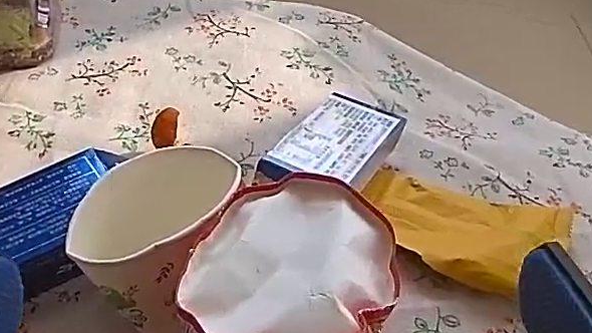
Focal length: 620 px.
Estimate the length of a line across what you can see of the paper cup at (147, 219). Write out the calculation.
Real span ≈ 7.9 cm
Edges: (114, 304), (178, 145)
Span in pixels = √((178 − 114)² + (304 − 145)²) = 171 px
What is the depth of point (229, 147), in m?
0.40
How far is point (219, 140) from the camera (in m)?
0.41
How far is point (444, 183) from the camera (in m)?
0.39
